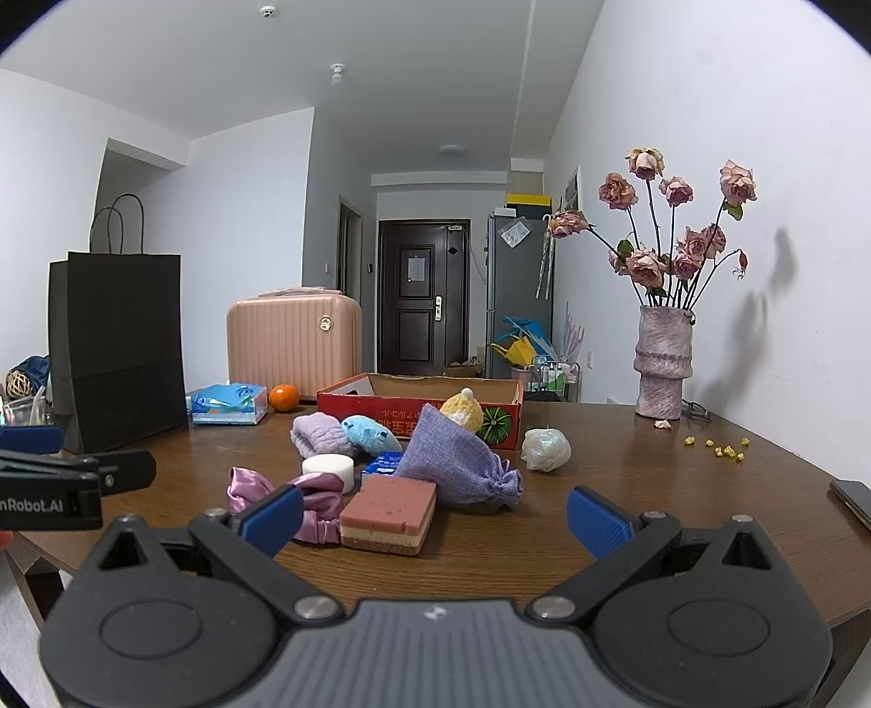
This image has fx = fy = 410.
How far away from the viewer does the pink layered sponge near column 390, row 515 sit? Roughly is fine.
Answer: Around 13 inches.
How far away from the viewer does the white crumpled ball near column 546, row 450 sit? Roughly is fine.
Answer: Around 19 inches.
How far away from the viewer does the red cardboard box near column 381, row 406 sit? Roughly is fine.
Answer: Around 25 inches.
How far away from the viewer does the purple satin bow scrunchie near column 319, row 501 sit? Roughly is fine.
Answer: Around 14 inches.
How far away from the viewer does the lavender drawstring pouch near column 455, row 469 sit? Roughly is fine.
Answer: Around 16 inches.
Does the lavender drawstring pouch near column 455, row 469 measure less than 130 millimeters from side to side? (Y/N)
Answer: Y
